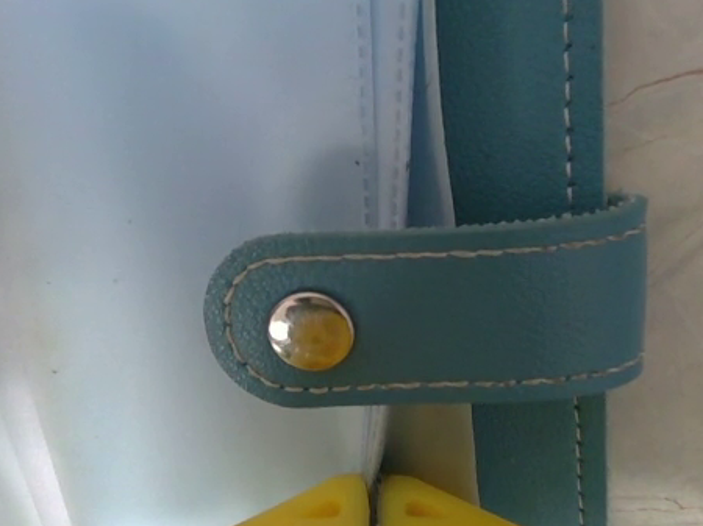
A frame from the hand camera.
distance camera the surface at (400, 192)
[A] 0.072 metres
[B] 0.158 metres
A
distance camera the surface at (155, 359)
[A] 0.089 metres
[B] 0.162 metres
A
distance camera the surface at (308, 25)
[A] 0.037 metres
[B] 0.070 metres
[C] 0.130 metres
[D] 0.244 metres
B
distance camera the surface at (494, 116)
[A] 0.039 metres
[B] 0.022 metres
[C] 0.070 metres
C
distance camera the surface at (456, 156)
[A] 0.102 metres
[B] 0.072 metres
B
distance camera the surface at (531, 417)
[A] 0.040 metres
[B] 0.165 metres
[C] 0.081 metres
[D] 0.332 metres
C
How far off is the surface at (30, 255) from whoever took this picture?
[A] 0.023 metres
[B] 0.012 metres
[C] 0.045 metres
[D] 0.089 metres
D
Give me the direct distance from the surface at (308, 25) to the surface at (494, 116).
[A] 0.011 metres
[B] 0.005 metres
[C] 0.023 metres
C
